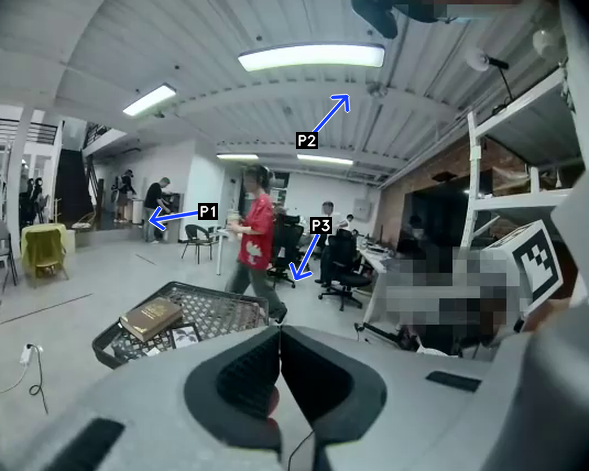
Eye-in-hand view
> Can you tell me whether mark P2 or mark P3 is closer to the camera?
Mark P2.
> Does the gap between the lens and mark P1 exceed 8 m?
Nope.
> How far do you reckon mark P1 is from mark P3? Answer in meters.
Approx. 3.65 m.
